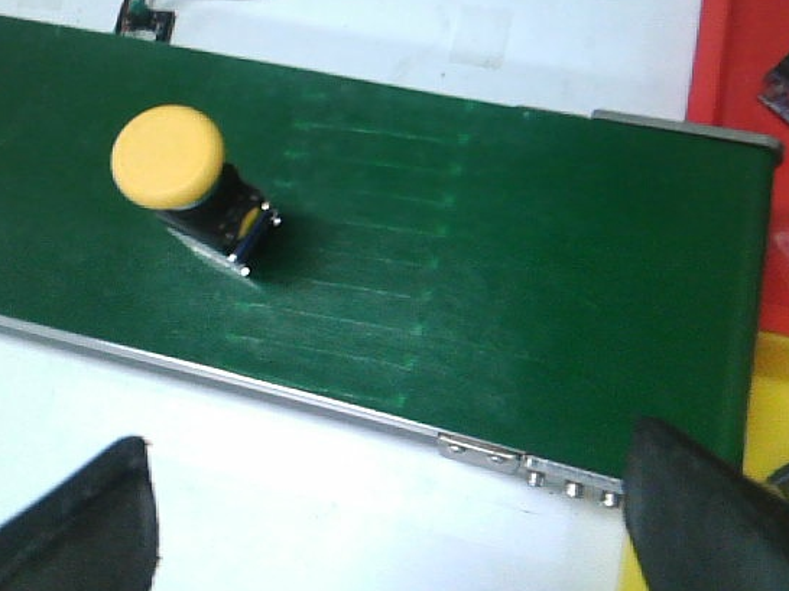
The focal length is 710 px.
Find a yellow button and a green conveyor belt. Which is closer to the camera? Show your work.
Yellow button: at (166, 153), depth ≈ 24.0 cm
Green conveyor belt: at (523, 279), depth ≈ 29.1 cm
Depths: 24.0 < 29.1
Closer to the camera: yellow button
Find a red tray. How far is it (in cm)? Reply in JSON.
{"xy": [760, 5], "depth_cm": 40.3}
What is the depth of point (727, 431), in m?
0.265
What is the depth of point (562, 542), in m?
0.325
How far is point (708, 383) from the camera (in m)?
0.271
